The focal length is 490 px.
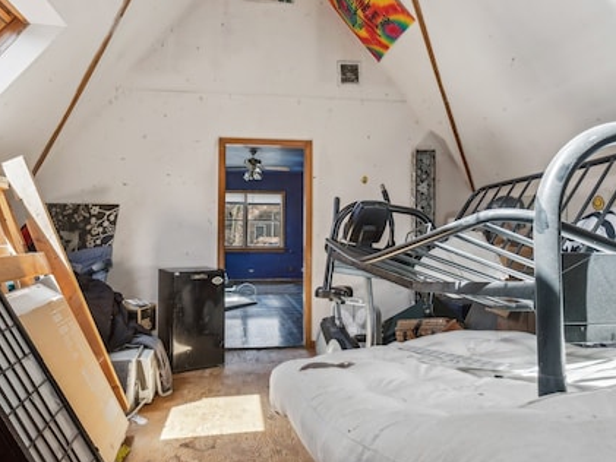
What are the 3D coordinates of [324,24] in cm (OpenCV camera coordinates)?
(15, -196, 458)

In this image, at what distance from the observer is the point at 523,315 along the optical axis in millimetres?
3365

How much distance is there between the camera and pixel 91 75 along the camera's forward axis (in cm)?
355

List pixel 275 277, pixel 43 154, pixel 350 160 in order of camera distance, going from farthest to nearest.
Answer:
pixel 275 277, pixel 350 160, pixel 43 154

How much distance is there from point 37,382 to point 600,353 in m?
1.53

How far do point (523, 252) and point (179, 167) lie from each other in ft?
9.57

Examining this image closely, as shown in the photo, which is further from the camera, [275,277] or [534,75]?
[275,277]

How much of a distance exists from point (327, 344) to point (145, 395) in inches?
47.8

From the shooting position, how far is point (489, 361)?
3.62 ft

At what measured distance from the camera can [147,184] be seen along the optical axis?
4.30m

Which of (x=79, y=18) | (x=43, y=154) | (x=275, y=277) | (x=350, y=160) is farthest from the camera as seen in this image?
(x=275, y=277)

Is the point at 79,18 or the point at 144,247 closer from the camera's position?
the point at 79,18

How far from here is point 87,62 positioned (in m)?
3.34

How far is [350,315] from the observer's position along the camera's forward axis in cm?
406

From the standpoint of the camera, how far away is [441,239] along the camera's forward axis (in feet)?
3.31

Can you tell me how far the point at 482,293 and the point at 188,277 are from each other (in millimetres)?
3105

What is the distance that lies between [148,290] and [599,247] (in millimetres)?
3938

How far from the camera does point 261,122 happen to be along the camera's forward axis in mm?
4497

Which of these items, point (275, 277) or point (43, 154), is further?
point (275, 277)

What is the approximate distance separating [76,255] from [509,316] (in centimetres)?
323

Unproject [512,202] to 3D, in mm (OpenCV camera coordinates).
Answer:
(1566, -222, 3752)

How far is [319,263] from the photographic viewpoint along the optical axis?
457 cm

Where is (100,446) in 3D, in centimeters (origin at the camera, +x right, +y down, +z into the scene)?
(-83, 86, 196)
